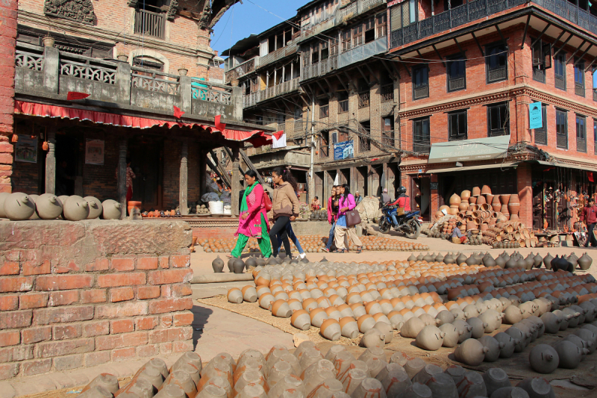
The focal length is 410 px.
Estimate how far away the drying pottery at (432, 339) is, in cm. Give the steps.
Opposite edges: (416, 337), (443, 337)
Actual size ≈ 22.6 cm
Apparent size = 443 - 416 = 27 px
Depth = focal length * actual size / apparent size = 410 * 22.6 / 27 = 343.2 cm
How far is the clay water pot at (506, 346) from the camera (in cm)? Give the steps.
Opposite edges: (504, 332), (504, 357)
Actual size ≈ 20.0 cm
Apparent size = 357 - 332 = 25 px
Depth = focal length * actual size / apparent size = 410 * 20.0 / 25 = 328.0 cm
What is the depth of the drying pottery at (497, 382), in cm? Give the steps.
Opposite edges: (485, 384), (507, 374)
Actual size ≈ 13.7 cm
Apparent size = sqrt((507 - 485)^2 + (384 - 374)^2) = 24 px
Depth = focal length * actual size / apparent size = 410 * 13.7 / 24 = 234.0 cm
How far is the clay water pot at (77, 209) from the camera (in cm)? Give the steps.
Opposite edges: (63, 208), (89, 208)
Actual size ≈ 19.2 cm
Apparent size = 89 - 63 = 26 px
Depth = focal length * actual size / apparent size = 410 * 19.2 / 26 = 302.8 cm
